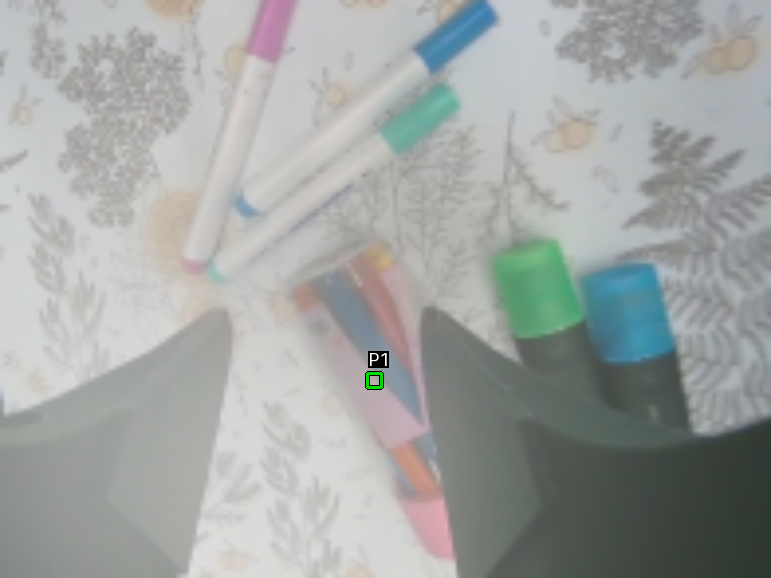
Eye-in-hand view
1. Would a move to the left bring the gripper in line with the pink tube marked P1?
no
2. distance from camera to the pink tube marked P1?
0.19m
